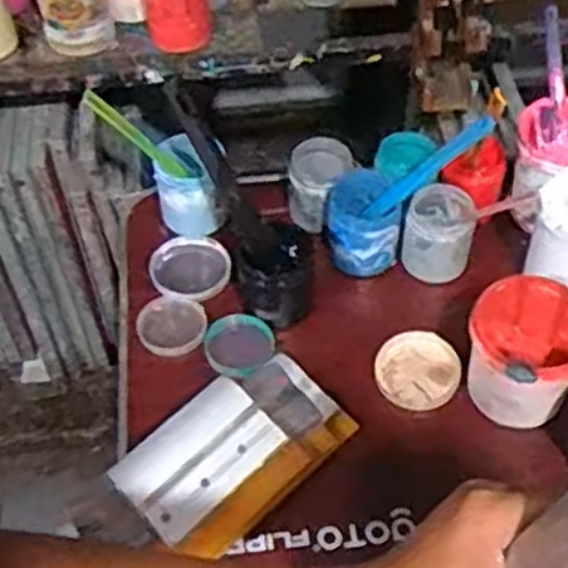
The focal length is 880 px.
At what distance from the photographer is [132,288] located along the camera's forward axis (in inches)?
43.51

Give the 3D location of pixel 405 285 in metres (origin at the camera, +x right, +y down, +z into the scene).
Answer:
(0.151, 0.002, 1.090)

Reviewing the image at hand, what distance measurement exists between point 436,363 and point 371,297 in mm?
125

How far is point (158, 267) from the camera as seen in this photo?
112.5 cm

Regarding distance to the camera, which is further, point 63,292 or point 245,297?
point 63,292

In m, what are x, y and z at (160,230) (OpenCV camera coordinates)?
(-0.158, -0.068, 1.130)

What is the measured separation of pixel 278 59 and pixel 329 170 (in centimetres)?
28.6

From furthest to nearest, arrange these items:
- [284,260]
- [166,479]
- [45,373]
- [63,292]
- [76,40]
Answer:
[45,373]
[63,292]
[76,40]
[284,260]
[166,479]

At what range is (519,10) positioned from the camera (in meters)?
1.385

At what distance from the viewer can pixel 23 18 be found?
1.245 m

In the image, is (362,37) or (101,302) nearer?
(362,37)

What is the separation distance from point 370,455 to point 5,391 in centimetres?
89.2

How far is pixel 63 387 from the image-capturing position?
64.94 inches

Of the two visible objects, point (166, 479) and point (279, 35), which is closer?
point (166, 479)

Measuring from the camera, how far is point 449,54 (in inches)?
50.43

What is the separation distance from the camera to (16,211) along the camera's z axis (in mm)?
1321

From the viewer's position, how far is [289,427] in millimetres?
917

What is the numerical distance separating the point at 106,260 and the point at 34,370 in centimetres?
34.2

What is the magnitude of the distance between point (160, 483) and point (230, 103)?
51.76 inches

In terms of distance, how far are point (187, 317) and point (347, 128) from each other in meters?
1.237

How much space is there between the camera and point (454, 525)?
0.409 m

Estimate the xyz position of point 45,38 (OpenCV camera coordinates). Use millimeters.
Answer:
(-331, -342, 1234)

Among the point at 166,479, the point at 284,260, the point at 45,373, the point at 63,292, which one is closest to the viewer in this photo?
the point at 166,479
